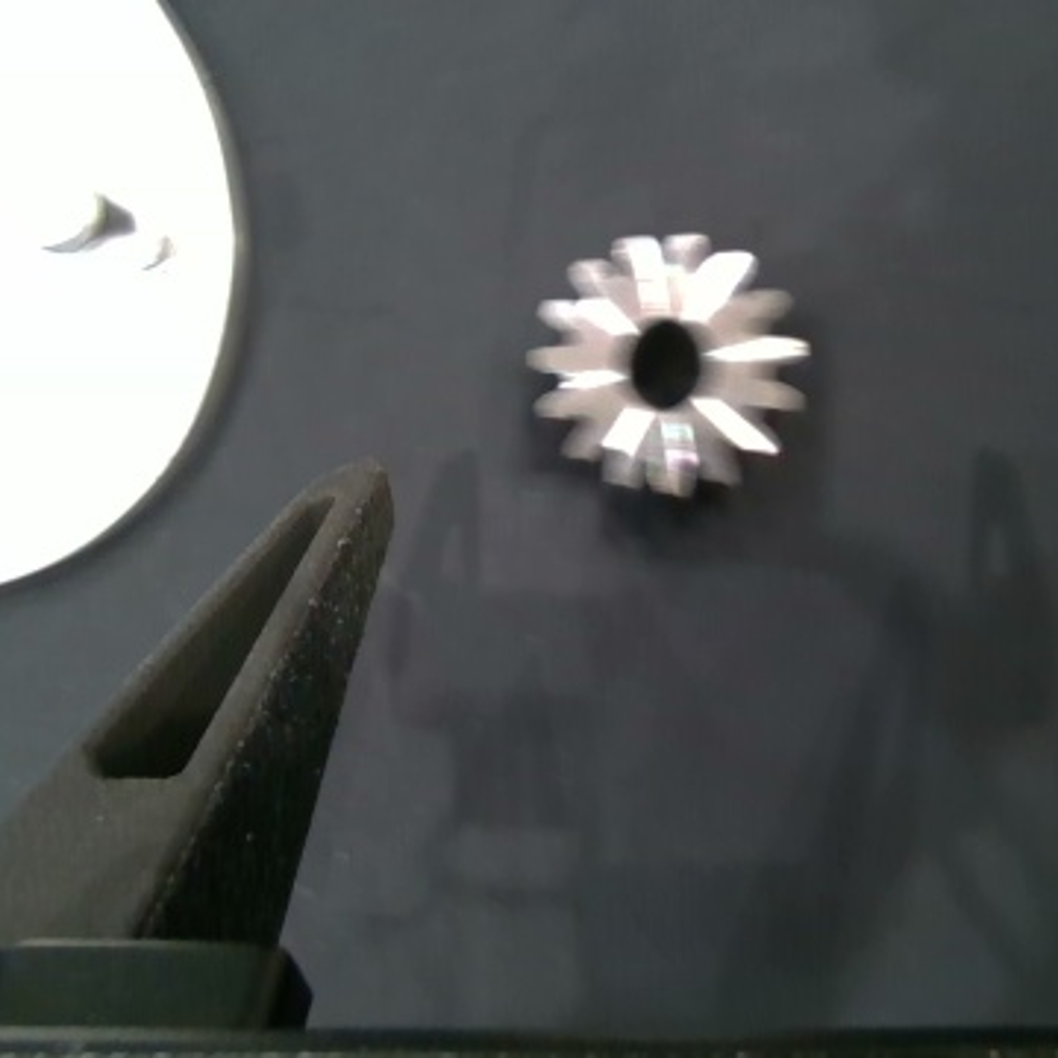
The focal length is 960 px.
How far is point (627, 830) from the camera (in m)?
0.194
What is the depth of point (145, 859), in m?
0.069
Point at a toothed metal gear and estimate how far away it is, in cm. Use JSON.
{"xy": [665, 362], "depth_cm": 16.1}
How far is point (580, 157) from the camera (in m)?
0.172
